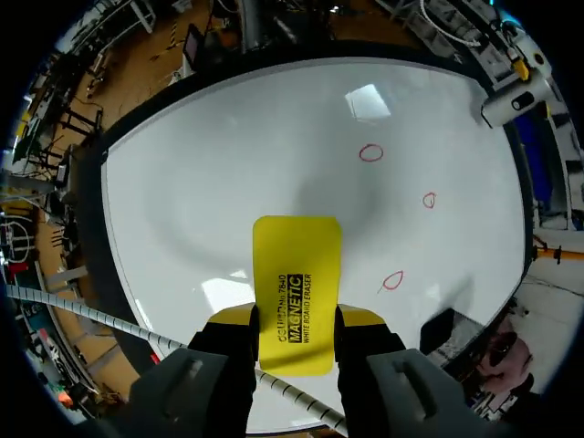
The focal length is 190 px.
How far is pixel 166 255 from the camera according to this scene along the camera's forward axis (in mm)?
192

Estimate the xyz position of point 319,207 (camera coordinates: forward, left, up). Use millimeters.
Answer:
(202, -24, 17)

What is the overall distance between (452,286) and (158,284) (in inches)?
16.62

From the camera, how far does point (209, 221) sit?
19.5 cm

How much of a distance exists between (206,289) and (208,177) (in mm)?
128

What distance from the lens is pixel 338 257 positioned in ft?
0.308

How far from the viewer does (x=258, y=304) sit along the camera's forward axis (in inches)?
3.59

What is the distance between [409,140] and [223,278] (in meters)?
0.289

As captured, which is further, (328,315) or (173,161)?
(173,161)

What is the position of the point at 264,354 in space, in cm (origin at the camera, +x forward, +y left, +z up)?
(9.1, 1.9, -7.6)

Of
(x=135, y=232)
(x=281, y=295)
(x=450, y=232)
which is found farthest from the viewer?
(x=450, y=232)

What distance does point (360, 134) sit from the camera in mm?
204

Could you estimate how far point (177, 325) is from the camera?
0.193m

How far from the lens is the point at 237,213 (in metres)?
0.197

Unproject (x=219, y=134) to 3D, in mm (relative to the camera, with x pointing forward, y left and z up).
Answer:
(195, 90, 104)

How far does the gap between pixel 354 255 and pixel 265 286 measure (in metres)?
0.139

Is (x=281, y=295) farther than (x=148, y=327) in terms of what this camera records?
No

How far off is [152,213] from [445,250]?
1.301 feet

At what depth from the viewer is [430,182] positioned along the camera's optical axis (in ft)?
0.692

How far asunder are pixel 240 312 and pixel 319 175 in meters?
0.160

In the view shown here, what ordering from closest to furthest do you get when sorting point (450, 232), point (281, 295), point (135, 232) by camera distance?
1. point (281, 295)
2. point (135, 232)
3. point (450, 232)

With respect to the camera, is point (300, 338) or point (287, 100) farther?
point (287, 100)

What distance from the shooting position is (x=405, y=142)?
0.208 metres
